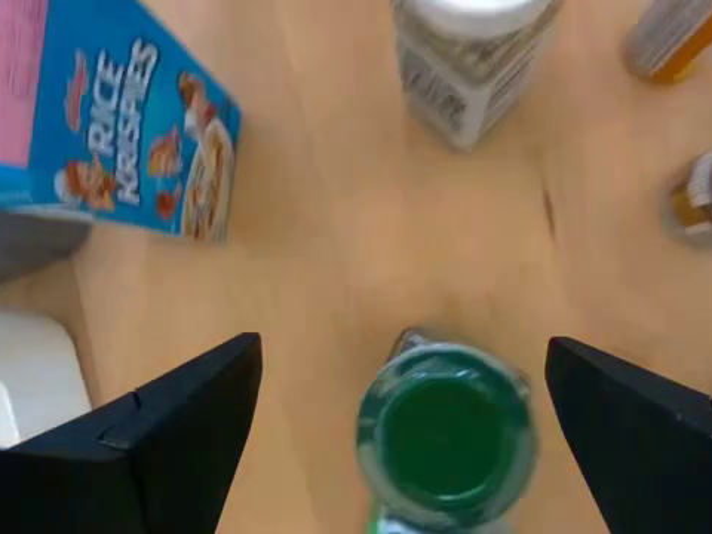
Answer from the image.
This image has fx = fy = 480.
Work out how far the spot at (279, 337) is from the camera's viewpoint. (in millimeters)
235mm
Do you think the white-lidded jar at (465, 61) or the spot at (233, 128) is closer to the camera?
The white-lidded jar at (465, 61)
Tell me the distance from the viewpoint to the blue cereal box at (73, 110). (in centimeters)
13.6cm
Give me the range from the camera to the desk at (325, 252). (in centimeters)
23.4cm
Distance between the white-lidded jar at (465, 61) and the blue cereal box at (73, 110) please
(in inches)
4.5in
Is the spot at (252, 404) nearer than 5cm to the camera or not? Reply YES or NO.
NO
